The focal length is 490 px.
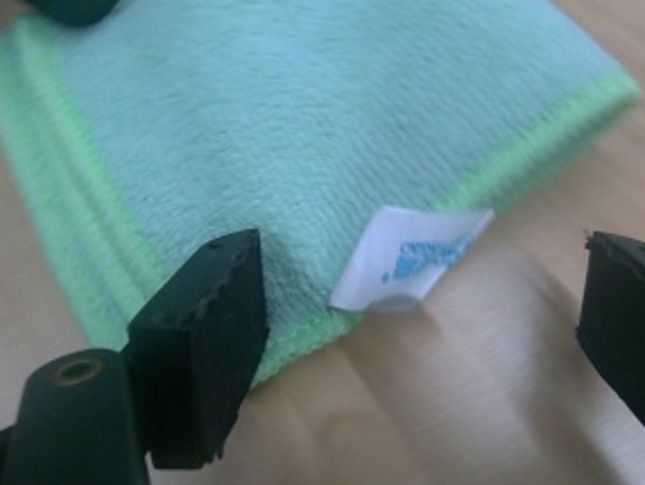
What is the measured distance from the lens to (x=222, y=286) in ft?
0.24

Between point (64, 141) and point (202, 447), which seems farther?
point (64, 141)

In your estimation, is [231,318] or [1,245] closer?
[231,318]

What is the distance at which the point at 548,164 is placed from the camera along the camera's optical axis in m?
0.11

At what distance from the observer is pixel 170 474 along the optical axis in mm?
98

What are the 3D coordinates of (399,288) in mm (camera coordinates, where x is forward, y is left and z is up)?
(98, -16, -9)

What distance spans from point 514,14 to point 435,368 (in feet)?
0.25

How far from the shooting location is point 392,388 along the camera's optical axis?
0.10 meters

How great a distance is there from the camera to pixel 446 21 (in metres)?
0.10

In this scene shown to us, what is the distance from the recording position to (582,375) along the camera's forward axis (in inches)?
3.92

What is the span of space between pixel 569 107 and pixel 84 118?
0.11 metres

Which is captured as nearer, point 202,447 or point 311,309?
point 202,447

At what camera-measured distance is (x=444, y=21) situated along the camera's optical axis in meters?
0.10

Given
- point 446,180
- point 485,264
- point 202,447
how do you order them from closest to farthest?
point 202,447, point 446,180, point 485,264

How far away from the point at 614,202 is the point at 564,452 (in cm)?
6.0

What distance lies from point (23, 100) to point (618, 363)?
141mm

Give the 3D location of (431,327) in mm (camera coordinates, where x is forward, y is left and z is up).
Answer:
(108, -24, -19)

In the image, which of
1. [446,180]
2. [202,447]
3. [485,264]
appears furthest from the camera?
[485,264]

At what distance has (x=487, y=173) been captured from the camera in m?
0.09

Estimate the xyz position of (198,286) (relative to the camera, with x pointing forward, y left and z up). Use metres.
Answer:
(0.074, 0.018, -0.006)

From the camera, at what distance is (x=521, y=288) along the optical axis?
10.8 centimetres

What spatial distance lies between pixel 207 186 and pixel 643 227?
101mm
